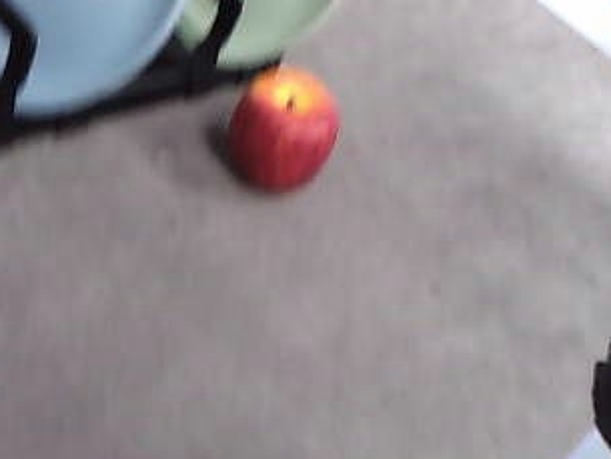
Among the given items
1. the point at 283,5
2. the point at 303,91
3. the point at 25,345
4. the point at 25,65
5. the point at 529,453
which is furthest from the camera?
the point at 283,5

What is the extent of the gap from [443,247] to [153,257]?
0.223 meters

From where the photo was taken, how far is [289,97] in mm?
576

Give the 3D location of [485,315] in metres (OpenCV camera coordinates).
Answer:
(0.120, 0.057, 0.612)

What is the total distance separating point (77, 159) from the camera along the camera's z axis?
0.554 meters

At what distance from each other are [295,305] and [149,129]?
0.522 ft

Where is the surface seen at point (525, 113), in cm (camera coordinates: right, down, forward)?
(20.2, -10.7, 83.2)

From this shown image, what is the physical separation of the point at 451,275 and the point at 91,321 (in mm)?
261

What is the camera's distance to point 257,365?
0.500 metres

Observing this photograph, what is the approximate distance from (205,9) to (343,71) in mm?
154

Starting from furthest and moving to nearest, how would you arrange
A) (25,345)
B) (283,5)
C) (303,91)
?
(283,5) → (303,91) → (25,345)

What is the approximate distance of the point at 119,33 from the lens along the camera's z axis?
51.5 centimetres

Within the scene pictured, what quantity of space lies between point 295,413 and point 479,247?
0.237 m

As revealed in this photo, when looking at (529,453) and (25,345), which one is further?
(529,453)

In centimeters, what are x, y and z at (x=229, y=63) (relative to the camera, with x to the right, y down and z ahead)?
(-5.4, -11.9, 64.4)

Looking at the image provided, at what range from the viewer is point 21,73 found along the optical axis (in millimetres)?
508

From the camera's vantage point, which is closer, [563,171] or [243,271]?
[243,271]

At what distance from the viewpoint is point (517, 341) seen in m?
0.608

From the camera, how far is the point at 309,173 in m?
0.588

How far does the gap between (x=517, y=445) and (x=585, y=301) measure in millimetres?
168

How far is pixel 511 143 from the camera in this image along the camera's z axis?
78.4 cm

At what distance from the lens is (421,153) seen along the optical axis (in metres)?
0.718

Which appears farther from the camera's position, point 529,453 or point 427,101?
point 427,101
